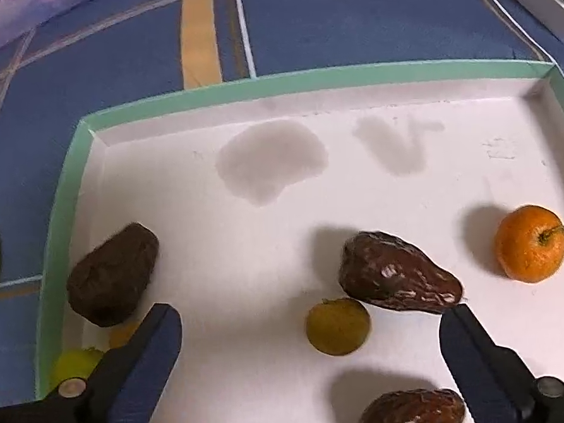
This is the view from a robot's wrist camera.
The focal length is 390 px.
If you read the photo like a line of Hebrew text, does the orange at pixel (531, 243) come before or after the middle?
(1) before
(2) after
(1) before
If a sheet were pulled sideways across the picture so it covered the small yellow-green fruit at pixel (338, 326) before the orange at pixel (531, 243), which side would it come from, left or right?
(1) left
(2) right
(1) left
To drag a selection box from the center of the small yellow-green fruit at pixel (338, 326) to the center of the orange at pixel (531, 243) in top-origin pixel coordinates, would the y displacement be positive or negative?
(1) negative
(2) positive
(1) negative
